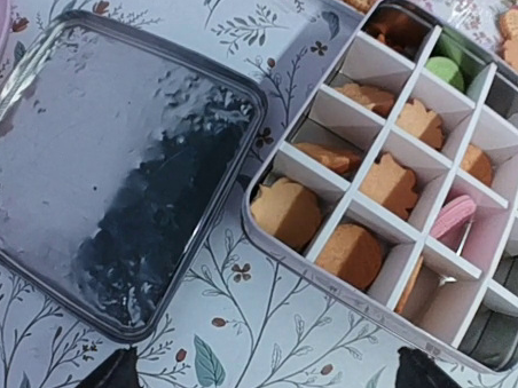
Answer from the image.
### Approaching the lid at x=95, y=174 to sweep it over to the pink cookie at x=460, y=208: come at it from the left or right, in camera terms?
left

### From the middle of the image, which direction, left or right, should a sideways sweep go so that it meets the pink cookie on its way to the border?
right

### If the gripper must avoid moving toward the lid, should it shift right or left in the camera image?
right

